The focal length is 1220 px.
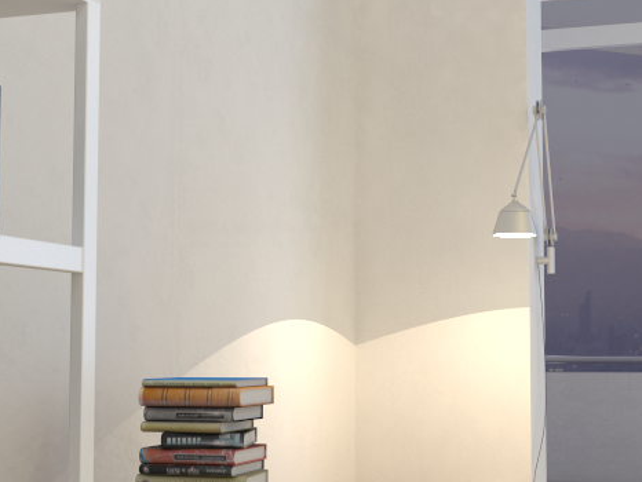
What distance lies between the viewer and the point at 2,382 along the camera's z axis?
264 cm

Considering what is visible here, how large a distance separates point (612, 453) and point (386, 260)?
3.87 meters

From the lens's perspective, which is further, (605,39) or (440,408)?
(605,39)

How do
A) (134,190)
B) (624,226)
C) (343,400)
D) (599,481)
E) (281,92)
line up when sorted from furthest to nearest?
(624,226)
(599,481)
(343,400)
(281,92)
(134,190)

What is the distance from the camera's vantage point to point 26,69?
9.09 ft

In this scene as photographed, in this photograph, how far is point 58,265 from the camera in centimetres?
201

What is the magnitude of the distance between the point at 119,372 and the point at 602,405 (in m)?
5.64

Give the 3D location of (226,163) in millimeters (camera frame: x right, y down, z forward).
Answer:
(-287, -238, 3773)

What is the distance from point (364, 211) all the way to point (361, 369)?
64cm

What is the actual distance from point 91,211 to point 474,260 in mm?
2834

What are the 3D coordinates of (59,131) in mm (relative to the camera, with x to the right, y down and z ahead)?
(-605, -254, 2889)

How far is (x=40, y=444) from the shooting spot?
109 inches

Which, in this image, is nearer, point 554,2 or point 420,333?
point 420,333

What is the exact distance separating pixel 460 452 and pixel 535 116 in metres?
1.33

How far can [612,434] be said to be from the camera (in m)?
8.11

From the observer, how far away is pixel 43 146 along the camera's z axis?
9.26 feet

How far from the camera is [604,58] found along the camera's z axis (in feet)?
40.9

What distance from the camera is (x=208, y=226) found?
3.64 metres

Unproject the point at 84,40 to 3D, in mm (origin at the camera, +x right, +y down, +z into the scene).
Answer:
(-402, -342, 2123)

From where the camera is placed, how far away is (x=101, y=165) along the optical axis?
3.06 meters

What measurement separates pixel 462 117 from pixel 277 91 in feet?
3.14

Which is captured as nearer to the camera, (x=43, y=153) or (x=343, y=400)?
(x=43, y=153)

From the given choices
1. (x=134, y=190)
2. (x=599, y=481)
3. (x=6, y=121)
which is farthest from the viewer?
(x=599, y=481)
